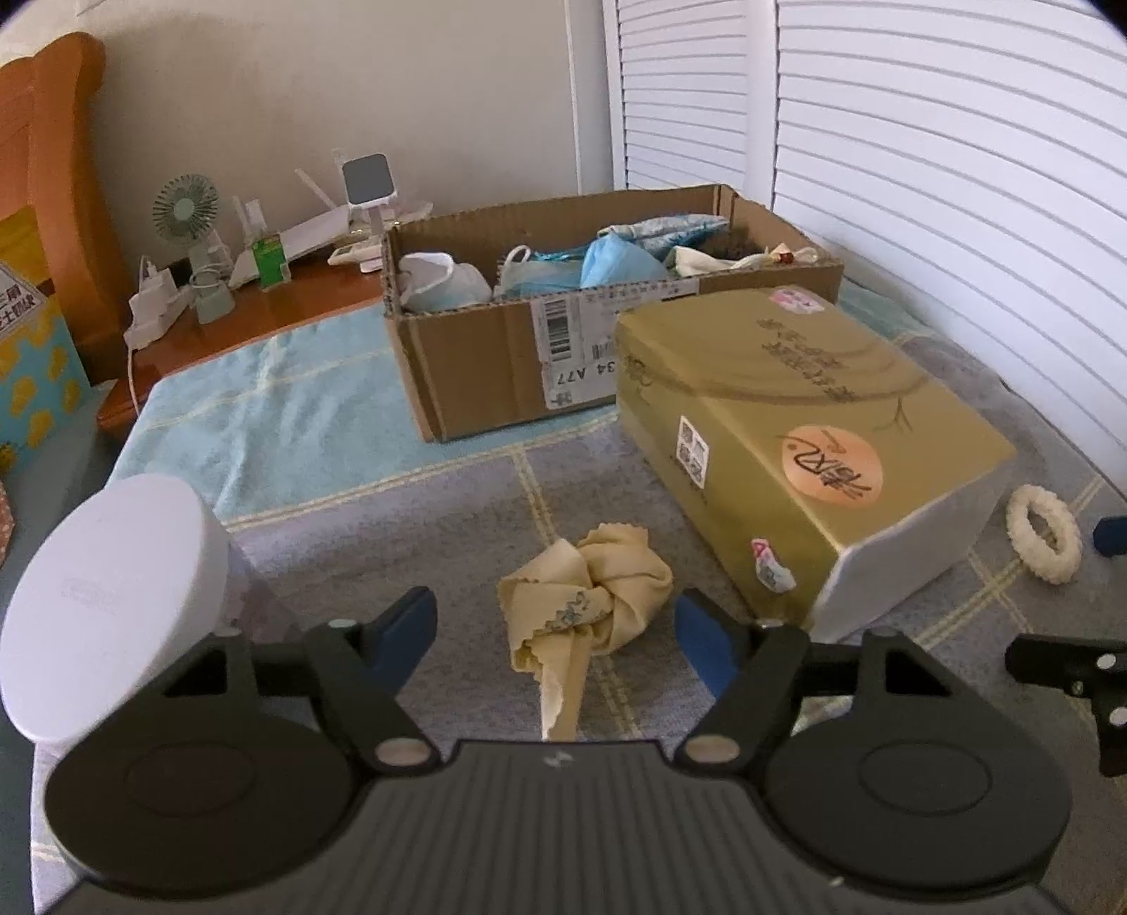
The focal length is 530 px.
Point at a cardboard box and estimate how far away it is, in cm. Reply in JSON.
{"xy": [835, 478], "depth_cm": 12.2}
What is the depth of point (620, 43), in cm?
64.0
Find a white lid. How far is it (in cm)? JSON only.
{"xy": [127, 583], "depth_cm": 10.3}
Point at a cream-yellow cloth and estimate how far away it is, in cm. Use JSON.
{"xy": [584, 598], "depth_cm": 14.6}
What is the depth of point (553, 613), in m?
0.143
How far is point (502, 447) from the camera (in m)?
0.237
